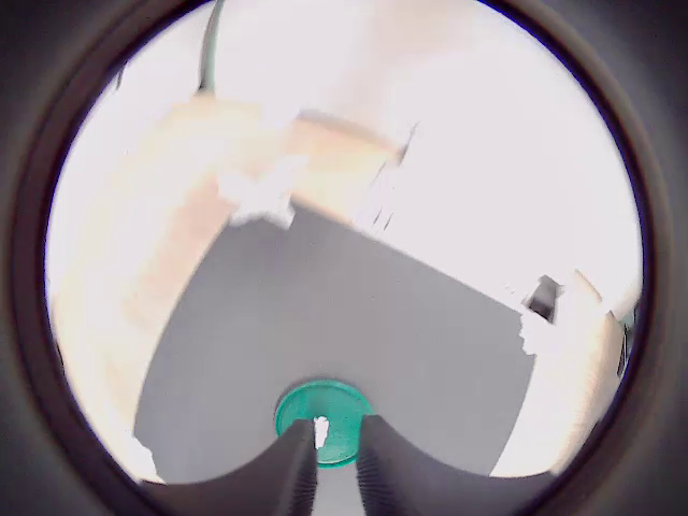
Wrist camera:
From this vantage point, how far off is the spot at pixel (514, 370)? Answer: 26.9 cm, roughly.
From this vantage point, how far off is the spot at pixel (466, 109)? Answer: 25.7 cm, roughly.
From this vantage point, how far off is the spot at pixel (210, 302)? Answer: 26.2 cm, roughly.
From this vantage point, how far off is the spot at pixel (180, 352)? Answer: 23.4 cm, roughly.
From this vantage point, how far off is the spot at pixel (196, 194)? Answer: 31.2 cm, roughly.
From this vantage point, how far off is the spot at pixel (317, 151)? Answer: 36.1 cm, roughly.
